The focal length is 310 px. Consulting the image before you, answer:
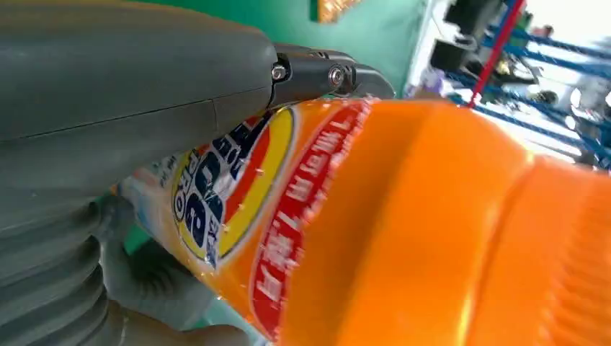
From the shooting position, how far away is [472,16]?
33.29 inches

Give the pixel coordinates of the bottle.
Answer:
[431, 231]
